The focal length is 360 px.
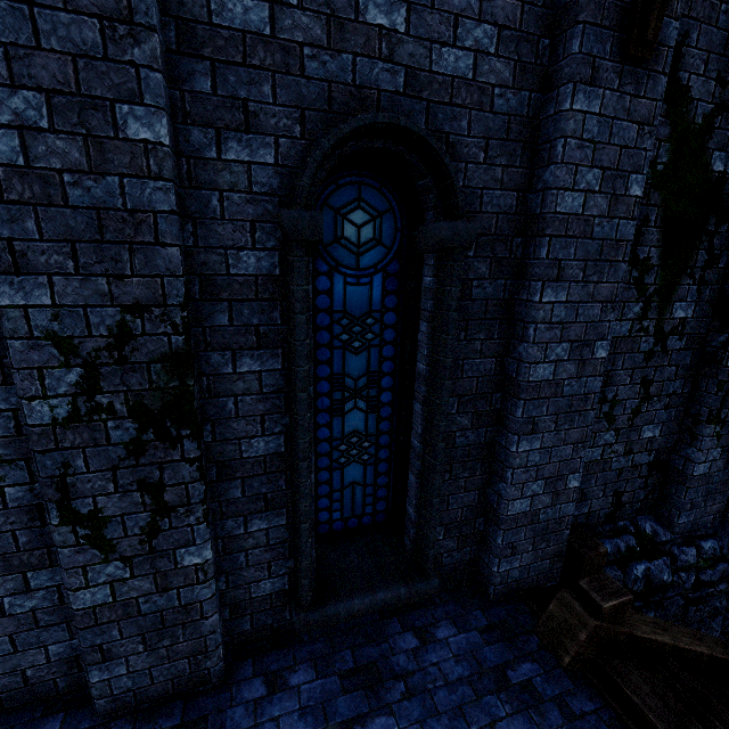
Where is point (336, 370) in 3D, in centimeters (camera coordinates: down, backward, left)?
(6, -361, 28)

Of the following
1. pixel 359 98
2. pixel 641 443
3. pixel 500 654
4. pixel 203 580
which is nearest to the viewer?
pixel 359 98

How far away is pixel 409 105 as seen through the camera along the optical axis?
2736 mm

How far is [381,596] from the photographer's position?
11.8 ft

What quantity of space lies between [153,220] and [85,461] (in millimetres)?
1653

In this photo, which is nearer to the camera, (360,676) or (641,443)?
(360,676)

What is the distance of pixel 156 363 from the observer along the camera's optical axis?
7.93ft

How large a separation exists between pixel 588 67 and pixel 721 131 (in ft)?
7.05

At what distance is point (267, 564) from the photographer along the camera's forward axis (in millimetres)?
3436

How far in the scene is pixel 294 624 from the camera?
3.35 metres

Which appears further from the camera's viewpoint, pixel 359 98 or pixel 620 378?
pixel 620 378

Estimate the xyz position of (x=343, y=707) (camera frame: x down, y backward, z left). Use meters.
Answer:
(2.96, -3.14, 0.18)

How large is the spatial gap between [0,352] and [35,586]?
6.15 ft

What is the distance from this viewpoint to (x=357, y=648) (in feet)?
11.9

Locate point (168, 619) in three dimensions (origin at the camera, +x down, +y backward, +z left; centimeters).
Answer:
(206, -295, 159)

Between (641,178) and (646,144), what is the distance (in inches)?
10.5

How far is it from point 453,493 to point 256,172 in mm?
3505

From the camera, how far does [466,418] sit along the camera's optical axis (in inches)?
146

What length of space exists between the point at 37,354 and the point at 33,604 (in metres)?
2.16

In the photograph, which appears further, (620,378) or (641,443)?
(641,443)

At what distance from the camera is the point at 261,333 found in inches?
112

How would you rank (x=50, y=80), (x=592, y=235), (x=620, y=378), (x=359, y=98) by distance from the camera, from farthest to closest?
1. (x=620, y=378)
2. (x=592, y=235)
3. (x=359, y=98)
4. (x=50, y=80)

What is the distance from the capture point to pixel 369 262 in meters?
3.42
